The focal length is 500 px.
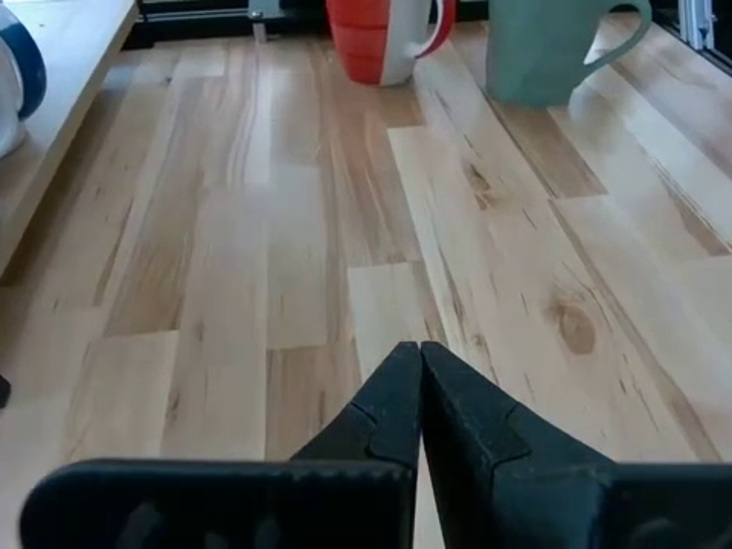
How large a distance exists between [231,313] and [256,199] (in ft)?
0.313

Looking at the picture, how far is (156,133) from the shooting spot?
1.250 feet

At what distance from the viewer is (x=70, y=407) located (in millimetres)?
221

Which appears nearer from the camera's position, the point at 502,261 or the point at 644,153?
the point at 502,261

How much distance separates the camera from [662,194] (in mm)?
315

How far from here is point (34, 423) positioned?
8.50 inches

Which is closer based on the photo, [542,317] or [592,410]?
[592,410]

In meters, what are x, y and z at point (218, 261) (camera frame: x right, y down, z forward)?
(-0.083, -0.007, 0.283)

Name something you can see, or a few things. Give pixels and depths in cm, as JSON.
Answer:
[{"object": "red mug", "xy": [383, 37], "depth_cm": 38.6}]

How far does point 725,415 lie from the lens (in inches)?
8.23

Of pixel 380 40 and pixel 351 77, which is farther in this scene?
pixel 351 77

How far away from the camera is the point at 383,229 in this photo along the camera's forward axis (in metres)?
0.298

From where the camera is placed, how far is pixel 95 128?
388mm

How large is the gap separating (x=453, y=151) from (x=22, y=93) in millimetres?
256

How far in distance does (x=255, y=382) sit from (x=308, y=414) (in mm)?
31

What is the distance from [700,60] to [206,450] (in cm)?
52.8

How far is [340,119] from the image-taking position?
388mm

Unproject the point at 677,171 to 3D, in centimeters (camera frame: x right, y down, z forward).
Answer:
(21.5, -7.1, 33.3)
